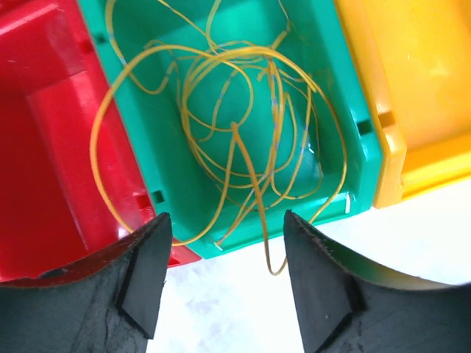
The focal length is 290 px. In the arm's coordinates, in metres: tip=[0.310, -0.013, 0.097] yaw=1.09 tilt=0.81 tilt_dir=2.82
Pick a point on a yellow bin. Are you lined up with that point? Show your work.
Yellow bin: pixel (409, 44)
Spot straight below the gripper: (240, 203)
Error right in the image ≈ 0.115 m
Error up in the image ≈ 0.113 m
Image right, in the arm's axes = (cos(yaw), sin(yaw)) = (cos(1.09), sin(1.09)) = (0.462, 0.887)
Image up, in the arm's axes = (-sin(yaw), cos(yaw)) = (-0.887, 0.462)
Move = error right × image right + error up × image up = 0.115 × (0.462, 0.887) + 0.113 × (-0.887, 0.462) = (-0.047, 0.154) m
Goal = tip + move = (0.310, -0.013) + (-0.047, 0.154) = (0.263, 0.141) m
Length of the move = √((-0.047)² + 0.154²) = 0.161 m
Lined up (within 0.02 m)? 0.161 ≥ 0.02, so no
